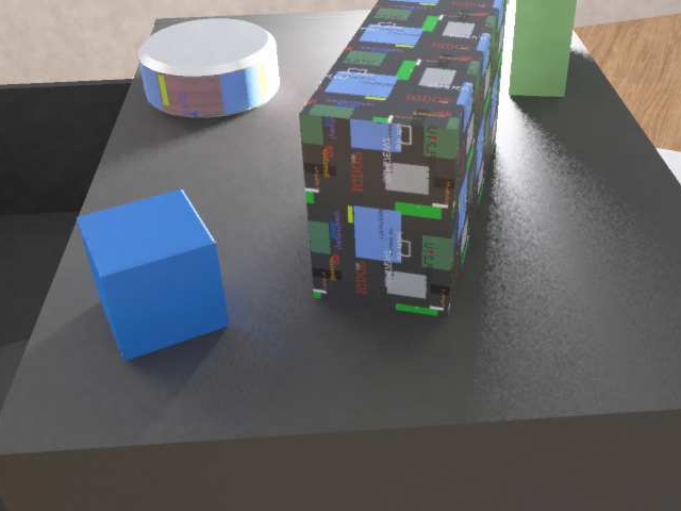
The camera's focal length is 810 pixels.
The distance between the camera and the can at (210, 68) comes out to 48.2 cm.
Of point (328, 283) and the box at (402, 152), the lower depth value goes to the box at (402, 152).
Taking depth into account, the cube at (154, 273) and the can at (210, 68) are 20.1 cm apart.
